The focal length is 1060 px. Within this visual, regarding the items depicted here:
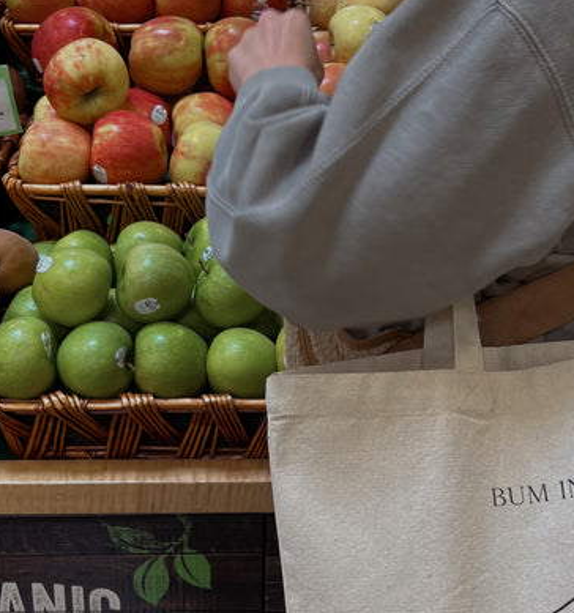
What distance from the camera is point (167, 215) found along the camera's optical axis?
1775 millimetres

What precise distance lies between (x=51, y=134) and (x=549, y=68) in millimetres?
1110

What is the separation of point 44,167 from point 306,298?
95cm

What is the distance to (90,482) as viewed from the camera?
4.79 ft

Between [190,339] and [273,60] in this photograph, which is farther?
[190,339]

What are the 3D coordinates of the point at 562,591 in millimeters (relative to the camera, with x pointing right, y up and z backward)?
(247, -256, -932)

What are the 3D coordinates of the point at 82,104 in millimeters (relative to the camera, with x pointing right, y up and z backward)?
(-348, 342, -1830)

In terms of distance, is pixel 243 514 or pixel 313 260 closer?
pixel 313 260

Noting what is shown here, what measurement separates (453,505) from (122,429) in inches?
26.4

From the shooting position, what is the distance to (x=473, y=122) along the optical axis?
2.73ft

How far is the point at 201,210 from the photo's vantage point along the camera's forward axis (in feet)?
5.82

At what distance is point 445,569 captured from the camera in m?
0.94

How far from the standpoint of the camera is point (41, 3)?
201cm

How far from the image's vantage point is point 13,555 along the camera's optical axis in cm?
152

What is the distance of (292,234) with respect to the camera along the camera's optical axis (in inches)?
34.4

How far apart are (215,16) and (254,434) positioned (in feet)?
3.09

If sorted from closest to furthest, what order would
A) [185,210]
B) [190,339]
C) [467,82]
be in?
[467,82] → [190,339] → [185,210]

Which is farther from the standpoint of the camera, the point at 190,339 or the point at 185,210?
the point at 185,210

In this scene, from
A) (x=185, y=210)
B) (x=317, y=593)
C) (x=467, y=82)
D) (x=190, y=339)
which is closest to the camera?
(x=467, y=82)

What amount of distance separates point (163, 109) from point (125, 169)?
21 cm

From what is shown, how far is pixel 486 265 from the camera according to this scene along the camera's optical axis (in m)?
0.88

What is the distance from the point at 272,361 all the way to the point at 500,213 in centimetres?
69

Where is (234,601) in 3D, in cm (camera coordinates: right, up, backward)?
(-8, -44, -156)
